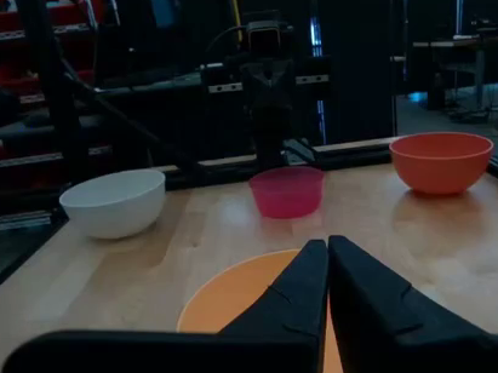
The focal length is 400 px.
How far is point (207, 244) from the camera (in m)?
0.534
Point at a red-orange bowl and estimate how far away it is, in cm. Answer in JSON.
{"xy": [440, 159], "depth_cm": 54.8}
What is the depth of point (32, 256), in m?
0.558
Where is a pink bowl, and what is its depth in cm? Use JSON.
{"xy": [286, 188], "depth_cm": 58.3}
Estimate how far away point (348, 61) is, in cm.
259.2
